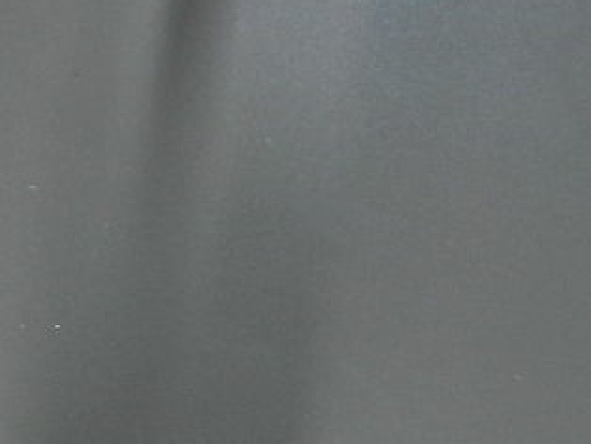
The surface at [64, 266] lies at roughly 0.332 m from the camera.
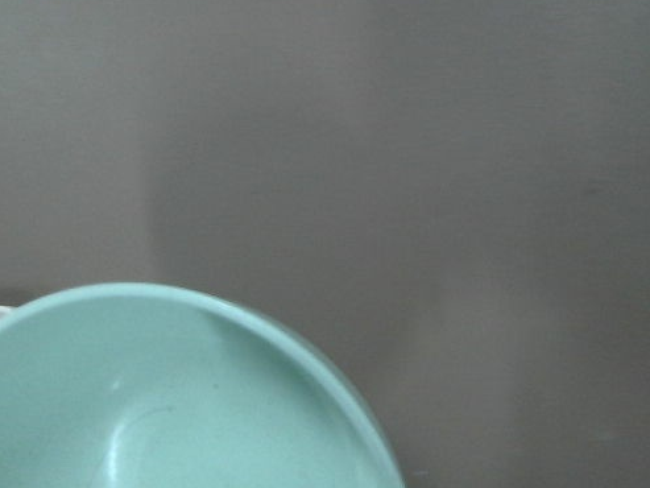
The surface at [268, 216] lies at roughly 0.292 m from the camera.
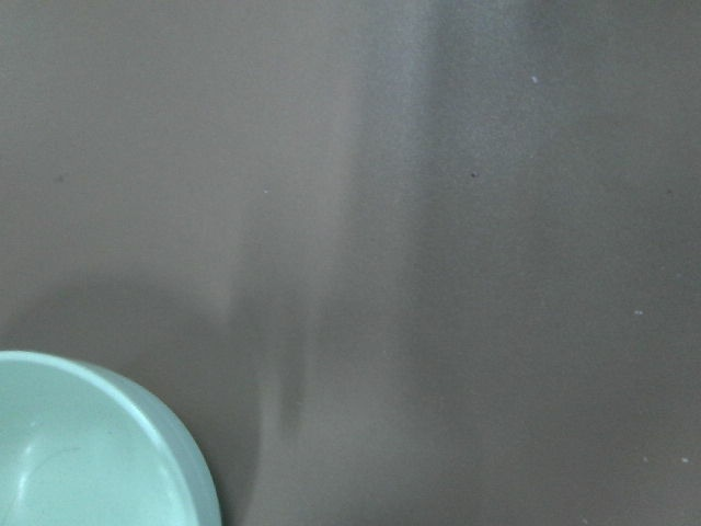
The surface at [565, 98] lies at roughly 0.200 m from the camera.
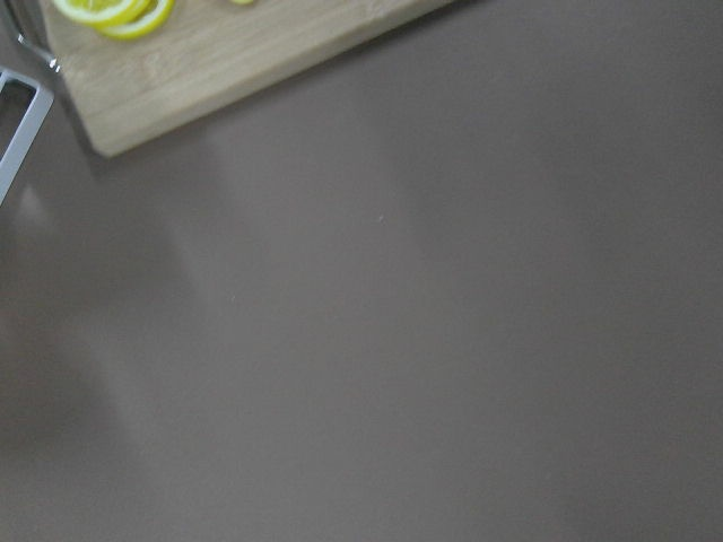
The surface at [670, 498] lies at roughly 0.291 m from the camera.
